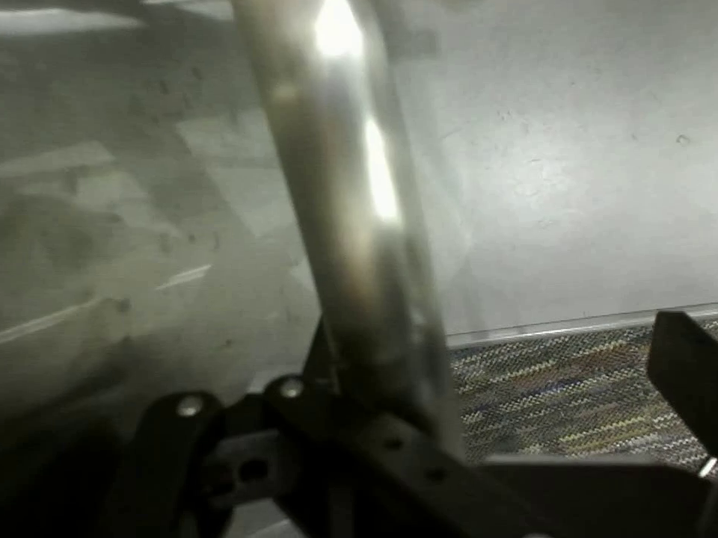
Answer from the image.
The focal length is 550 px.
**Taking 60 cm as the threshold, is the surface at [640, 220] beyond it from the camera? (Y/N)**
Y

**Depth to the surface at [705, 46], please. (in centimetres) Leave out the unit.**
73.3

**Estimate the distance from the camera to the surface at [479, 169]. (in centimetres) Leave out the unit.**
83.7

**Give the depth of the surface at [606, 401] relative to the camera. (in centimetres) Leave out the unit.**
92.9

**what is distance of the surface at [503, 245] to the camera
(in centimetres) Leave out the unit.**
86.9

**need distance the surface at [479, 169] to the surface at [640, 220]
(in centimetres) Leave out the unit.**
26.4

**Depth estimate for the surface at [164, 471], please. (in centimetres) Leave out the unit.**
9.4

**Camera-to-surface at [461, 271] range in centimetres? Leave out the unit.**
89.3

